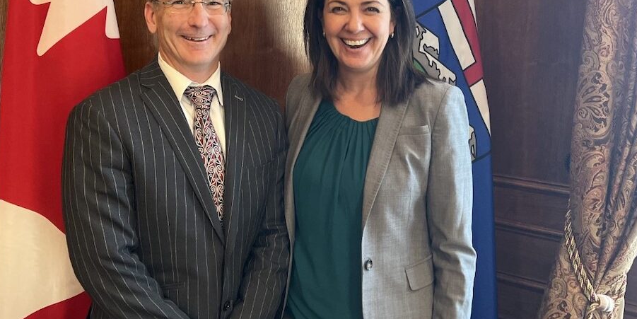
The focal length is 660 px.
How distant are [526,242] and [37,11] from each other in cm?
182

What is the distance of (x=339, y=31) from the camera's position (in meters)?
1.63

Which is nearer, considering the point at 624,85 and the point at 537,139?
the point at 624,85

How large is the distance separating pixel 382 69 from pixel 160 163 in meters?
0.61

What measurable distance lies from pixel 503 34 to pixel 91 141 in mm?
1599

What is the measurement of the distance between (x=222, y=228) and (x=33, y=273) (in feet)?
1.76

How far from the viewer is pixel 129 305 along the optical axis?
1417mm

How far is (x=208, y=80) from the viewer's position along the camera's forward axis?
163 centimetres

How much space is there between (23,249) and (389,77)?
102 centimetres

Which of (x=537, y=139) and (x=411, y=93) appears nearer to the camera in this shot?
(x=411, y=93)

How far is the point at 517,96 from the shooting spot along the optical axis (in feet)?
7.93

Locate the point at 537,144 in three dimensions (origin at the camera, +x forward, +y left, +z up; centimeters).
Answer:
(239, -78, 5)

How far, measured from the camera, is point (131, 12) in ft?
6.25

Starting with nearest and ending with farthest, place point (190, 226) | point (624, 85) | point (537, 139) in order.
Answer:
point (190, 226) < point (624, 85) < point (537, 139)

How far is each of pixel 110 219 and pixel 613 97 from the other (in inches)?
57.8

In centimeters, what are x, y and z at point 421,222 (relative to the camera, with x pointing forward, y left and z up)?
(162, -25, -15)

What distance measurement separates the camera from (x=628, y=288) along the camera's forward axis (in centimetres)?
219

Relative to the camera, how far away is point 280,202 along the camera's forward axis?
1711 millimetres

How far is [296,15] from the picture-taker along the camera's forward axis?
2.30m

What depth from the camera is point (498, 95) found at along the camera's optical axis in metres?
2.47

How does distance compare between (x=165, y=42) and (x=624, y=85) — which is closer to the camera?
(x=165, y=42)

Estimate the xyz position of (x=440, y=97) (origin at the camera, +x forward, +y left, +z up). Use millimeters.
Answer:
(1593, -293, 150)

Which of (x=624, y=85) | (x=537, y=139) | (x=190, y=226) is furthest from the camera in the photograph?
(x=537, y=139)
